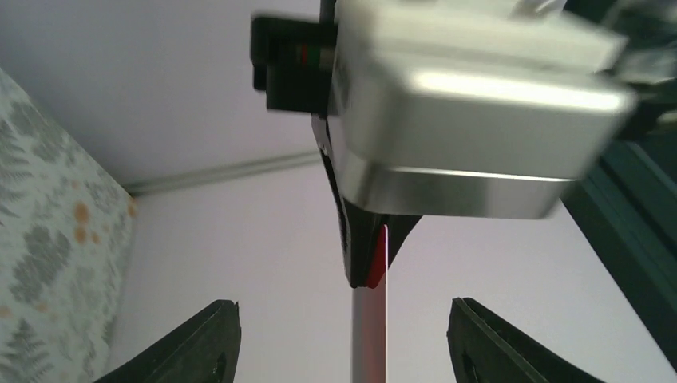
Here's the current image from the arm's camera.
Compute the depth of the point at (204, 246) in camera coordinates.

Roughly 73.3cm from the viewpoint.

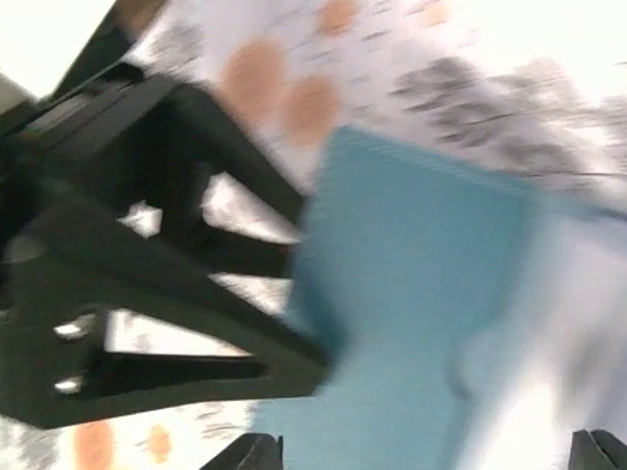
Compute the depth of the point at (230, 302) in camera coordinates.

Roughly 15.5cm from the viewpoint.

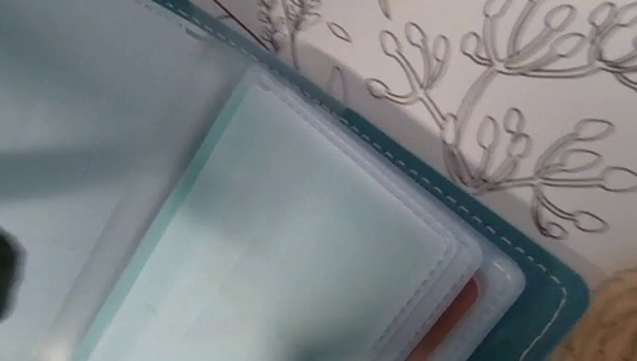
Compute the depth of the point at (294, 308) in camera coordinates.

Roughly 10.1cm from the viewpoint.

